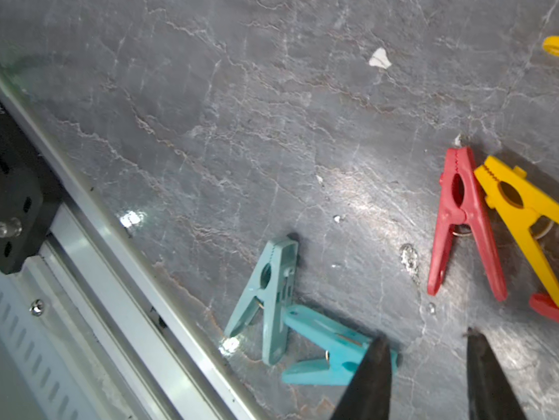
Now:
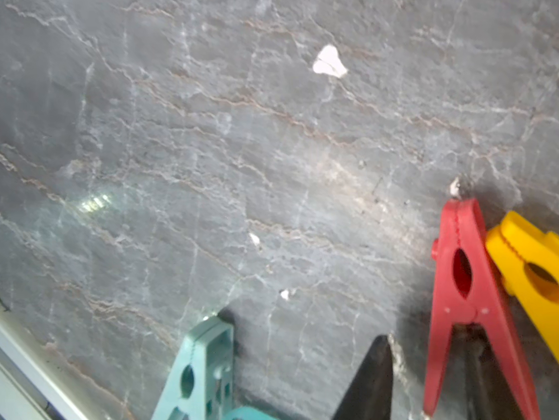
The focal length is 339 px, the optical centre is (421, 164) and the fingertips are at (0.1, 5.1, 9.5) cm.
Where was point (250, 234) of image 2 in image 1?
[316, 175]
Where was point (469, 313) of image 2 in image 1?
[461, 217]
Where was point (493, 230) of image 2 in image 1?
[480, 165]
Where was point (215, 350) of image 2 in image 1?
[286, 256]
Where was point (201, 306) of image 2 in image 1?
[275, 230]
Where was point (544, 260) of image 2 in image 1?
[511, 180]
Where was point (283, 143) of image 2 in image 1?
[345, 112]
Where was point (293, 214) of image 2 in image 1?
[348, 160]
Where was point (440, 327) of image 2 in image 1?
[441, 228]
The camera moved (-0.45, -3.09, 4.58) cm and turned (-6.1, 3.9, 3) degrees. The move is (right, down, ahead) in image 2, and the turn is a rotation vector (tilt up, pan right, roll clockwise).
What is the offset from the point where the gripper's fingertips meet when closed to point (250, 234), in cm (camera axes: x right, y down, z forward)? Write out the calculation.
In image 1: (316, 175)
Lens distortion: small
Corrected for the turn = (316, 175) rotated by (6.1, -3.9, -3) degrees = (290, 145)
Parallax in y = 145 - 234 = -89 px
Pixels from centre = 145 - 164 = -19 px
Depth = (focal length · move down - pixels from centre · move ahead) / parallax = (339 · (-3.09) - (-19) · 4.58) / (-89) = (-1047.51 - (-87.02)) / (-89) = -960.49 / (-89) = 10.8 cm
Right of the camera = (x - centre x) · depth / focal length = (250 - 421) · 10.8 / 339 = -5.4 cm
Down from the camera = (y - centre y) · depth / focal length = (234 - 164) · 10.8 / 339 = 2.2 cm
From the fingertips = (right, down, depth) - fingertips = (-5.4, 2.2, 10.8) - (0.1, 5.1, 9.5) = (-5.5, -2.9, 1.3) cm
Between the fingers? no
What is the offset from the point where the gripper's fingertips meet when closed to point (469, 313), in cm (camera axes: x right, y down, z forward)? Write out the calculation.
In image 1: (461, 217)
Lens distortion: small
Corrected for the turn = (461, 217) rotated by (6.1, -3.9, -3) degrees = (439, 179)
Parallax in y = 179 - 313 = -134 px
Pixels from centre = 179 - 164 = 15 px
Depth = (focal length · move down - pixels from centre · move ahead) / parallax = (339 · (-3.09) - 15 · 4.58) / (-134) = (-1047.51 - 68.7) / (-134) = -1116.21 / (-134) = 8.3 cm
Right of the camera ≈ 1.2 cm
Down from the camera ≈ 3.4 cm
From the fingertips = (right, down, depth) - fingertips = (1.2, 3.4, 8.3) - (0.1, 5.1, 9.5) = (1.1, -1.7, -1.2) cm
Between the fingers? no
